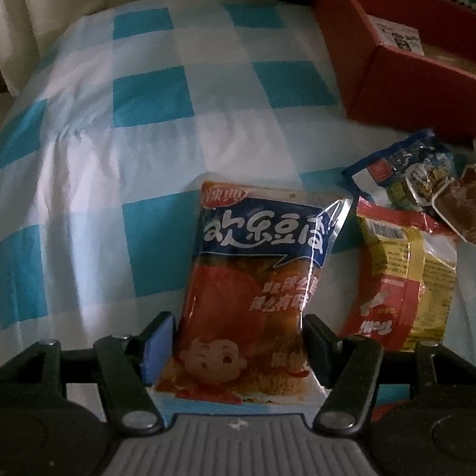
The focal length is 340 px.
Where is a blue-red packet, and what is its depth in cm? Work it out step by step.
Pixel: (262, 272)
Endpoints: (239, 405), (268, 188)
Size in pixels = sqrt((268 - 239)**2 + (405 - 188)**2) = 219 px
Actual size ~ 9.9 cm
Distance = focal length * actual size / size in pixels = 340 * 9.9 / 219 = 15.4 cm
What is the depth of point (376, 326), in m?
0.164
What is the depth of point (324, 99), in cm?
23.8
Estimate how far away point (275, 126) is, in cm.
22.2
